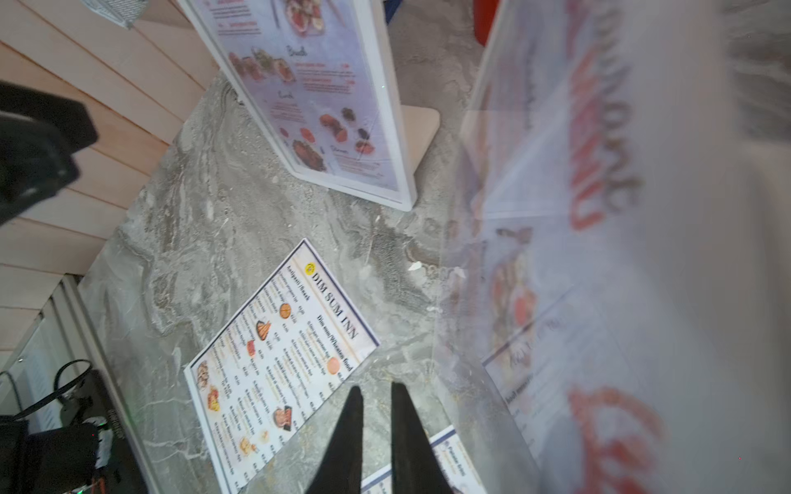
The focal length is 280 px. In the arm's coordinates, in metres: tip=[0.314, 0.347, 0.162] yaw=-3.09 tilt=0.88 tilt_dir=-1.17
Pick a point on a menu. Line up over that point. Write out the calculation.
Menu: at (298, 338)
Where the gripper would land: (449, 373)
Error right in the image: about -0.152 m
Error up in the image: about 0.026 m
Image right, in the arm's axes = (cos(yaw), sin(yaw)) = (cos(-3.09), sin(-3.09)) = (-0.999, -0.052)
Image up, in the arm's axes = (-sin(yaw), cos(yaw)) = (0.052, -0.999)
Move = error right * image right + error up * image up = -0.152 * (-0.999, -0.052) + 0.026 * (0.052, -0.999) = (0.153, -0.018) m
New position = tip + move = (0.314, 0.347) + (0.153, -0.018) = (0.467, 0.329) m
Length of the move = sqrt(0.153^2 + (-0.018)^2) = 0.154 m
Already lined up (within 0.02 m)? 0.154 >= 0.02, so no
